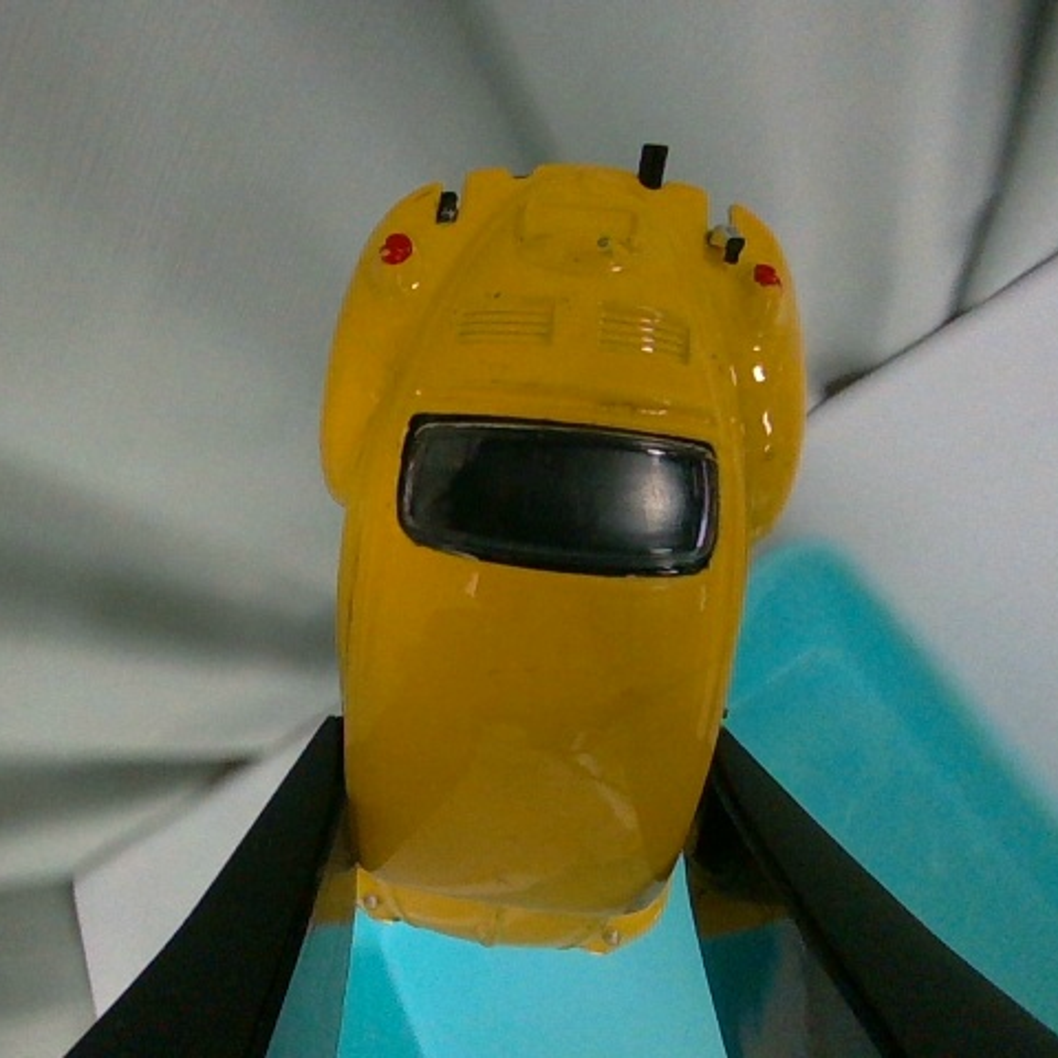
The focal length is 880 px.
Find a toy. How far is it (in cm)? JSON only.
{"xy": [565, 397], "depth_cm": 7.3}
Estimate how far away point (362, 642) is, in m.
0.077
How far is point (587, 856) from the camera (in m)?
0.082
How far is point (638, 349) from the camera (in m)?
0.074
